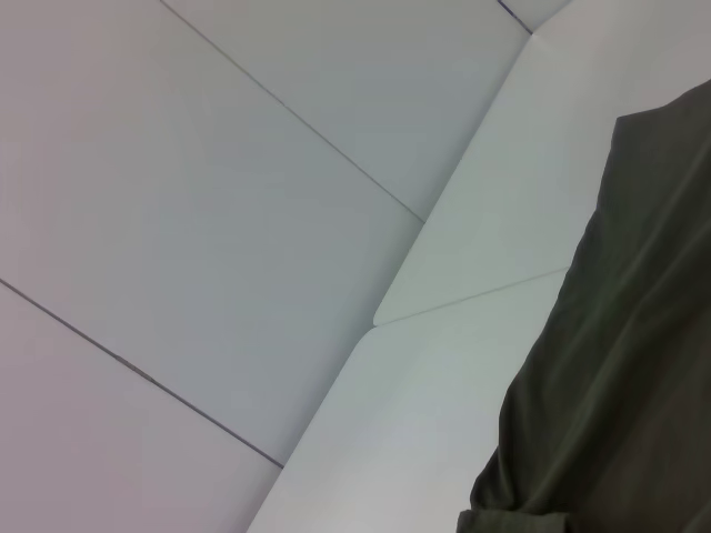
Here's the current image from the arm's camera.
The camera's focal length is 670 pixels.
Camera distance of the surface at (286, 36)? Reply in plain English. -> The depth of the surface at (286, 36) is 94.4 centimetres.
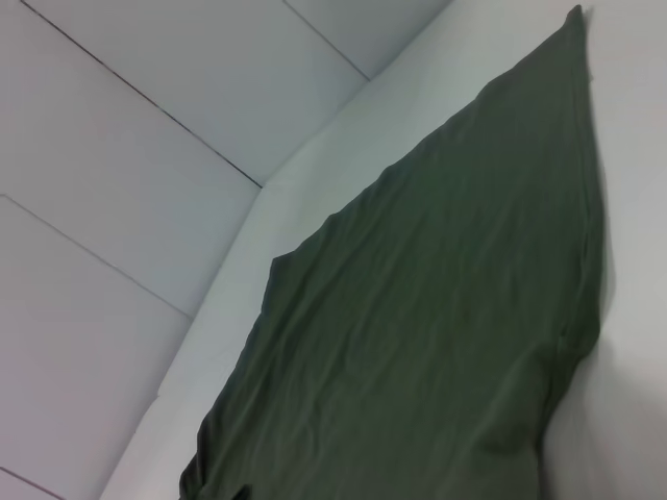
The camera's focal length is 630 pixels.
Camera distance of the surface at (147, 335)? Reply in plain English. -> The depth of the surface at (147, 335) is 118.2 centimetres.
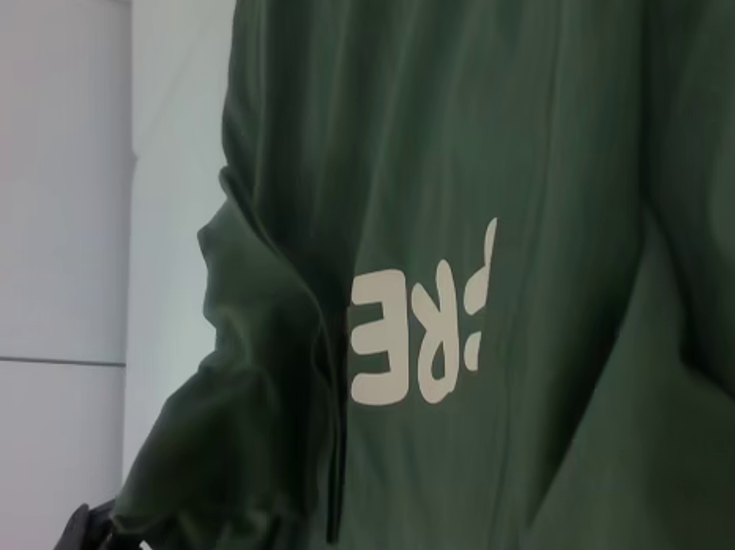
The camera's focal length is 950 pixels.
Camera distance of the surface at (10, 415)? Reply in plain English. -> The depth of the surface at (10, 415) is 93.4 centimetres.
